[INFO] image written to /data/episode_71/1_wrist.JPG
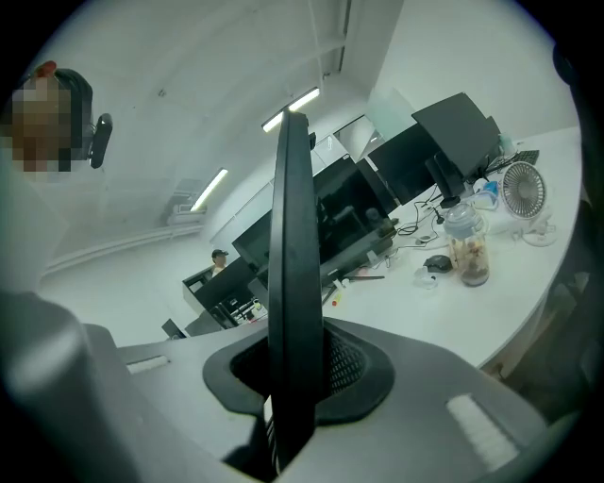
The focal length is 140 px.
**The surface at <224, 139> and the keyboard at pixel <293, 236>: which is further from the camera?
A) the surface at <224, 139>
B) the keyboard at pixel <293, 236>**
A

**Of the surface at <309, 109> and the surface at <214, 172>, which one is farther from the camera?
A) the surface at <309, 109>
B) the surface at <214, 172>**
B

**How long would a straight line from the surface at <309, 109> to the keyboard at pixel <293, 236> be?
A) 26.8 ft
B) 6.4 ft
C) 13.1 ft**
C

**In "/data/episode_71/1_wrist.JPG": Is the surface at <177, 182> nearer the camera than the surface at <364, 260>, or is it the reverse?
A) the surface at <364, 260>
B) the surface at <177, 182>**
A

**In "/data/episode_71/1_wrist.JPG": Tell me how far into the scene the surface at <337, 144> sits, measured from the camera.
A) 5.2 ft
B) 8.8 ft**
B

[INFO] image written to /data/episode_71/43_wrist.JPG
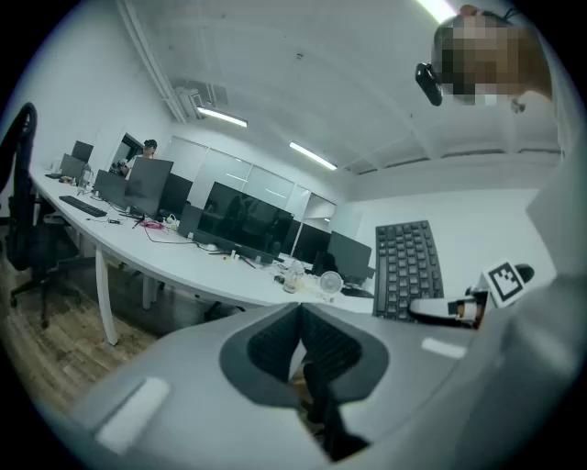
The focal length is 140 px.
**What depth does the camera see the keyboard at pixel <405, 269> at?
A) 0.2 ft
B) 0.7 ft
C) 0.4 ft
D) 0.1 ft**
B

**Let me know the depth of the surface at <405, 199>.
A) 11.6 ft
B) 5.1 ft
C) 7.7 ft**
C

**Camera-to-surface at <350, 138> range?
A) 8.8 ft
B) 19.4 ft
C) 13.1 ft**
A

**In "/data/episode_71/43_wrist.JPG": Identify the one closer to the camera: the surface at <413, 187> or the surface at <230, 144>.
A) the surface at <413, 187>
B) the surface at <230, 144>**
A

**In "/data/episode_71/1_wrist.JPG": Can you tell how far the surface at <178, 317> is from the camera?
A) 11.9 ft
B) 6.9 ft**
B

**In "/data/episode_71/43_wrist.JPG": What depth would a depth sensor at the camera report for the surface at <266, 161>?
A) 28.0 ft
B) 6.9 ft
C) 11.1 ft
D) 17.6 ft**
C

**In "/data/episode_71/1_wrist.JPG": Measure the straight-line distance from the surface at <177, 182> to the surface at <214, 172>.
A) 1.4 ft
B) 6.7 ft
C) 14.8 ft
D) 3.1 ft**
D

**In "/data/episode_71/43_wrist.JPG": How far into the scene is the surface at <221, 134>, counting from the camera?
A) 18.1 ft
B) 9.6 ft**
B

